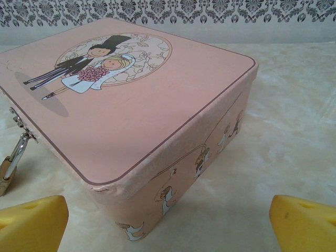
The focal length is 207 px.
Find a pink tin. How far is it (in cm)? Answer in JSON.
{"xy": [131, 121], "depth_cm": 13.9}
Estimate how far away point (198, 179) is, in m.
0.200
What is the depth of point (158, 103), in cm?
15.1
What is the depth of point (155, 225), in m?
0.172
